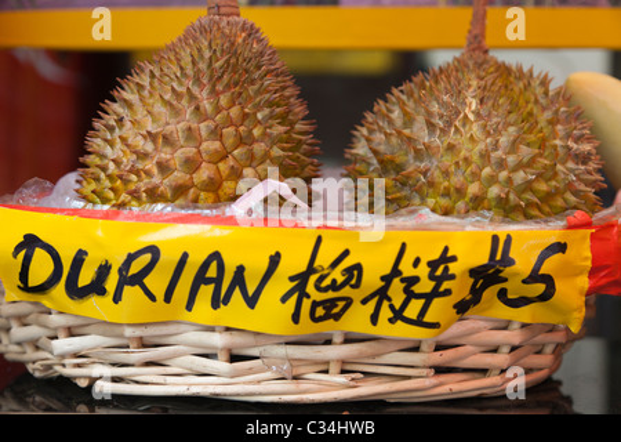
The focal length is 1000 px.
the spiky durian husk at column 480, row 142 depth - 69.1 centimeters.
